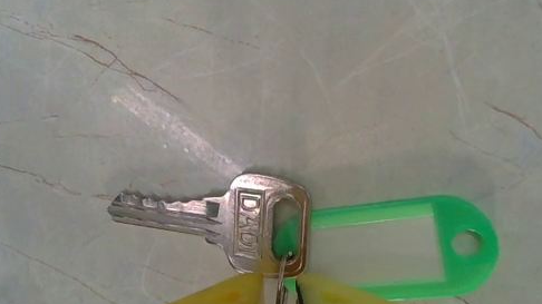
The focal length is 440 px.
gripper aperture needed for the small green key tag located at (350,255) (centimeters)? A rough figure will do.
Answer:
approximately 2 centimeters
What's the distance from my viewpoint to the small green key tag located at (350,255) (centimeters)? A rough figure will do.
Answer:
approximately 10 centimeters
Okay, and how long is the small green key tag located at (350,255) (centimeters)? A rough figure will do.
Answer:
approximately 4 centimeters
